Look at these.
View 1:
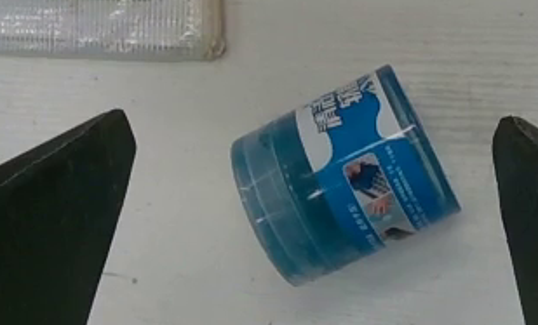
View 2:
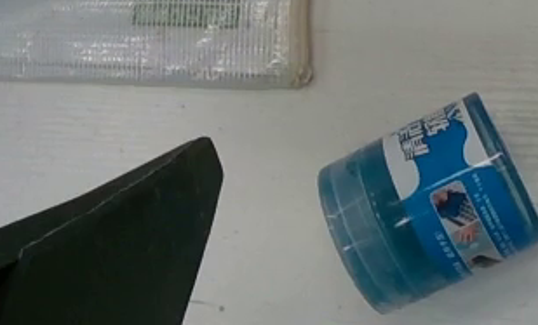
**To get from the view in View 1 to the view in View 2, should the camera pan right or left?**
left

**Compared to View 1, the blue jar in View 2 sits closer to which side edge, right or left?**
right

